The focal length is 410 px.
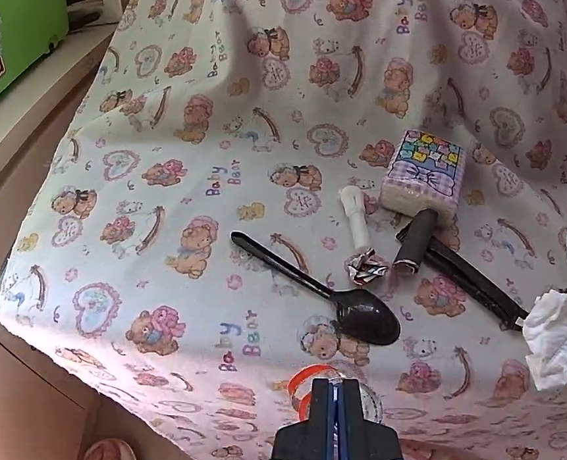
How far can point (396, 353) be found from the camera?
0.20 m

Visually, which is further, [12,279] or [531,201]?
[531,201]

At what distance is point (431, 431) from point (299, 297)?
17.5 centimetres

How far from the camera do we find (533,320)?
14.4 centimetres

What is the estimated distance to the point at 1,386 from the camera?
0.32 m

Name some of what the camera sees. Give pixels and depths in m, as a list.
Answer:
- tissue pack (423, 170): 0.261 m
- small white tube (355, 222): 0.257 m
- black plastic spoon (324, 291): 0.227 m
- black handled utensil (456, 271): 0.235 m
- crumpled foil wrapper (365, 268): 0.235 m
- bear-print cloth (365, 43): 0.288 m

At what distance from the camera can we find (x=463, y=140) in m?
0.30

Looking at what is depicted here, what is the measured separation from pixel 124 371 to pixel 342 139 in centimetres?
23.8

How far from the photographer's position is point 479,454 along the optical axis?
0.35 meters

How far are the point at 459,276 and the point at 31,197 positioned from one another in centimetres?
40.5

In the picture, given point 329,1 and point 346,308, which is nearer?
point 346,308

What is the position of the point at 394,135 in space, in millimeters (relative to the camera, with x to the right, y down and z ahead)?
(88, -79, 315)

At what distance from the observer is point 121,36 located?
36.6 centimetres

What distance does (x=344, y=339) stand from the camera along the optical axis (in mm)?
209

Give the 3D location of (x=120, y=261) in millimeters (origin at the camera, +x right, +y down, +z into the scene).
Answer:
(-103, 17, 241)

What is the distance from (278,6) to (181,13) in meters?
0.11

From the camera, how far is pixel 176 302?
0.22 m

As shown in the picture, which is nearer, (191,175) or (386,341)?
(386,341)
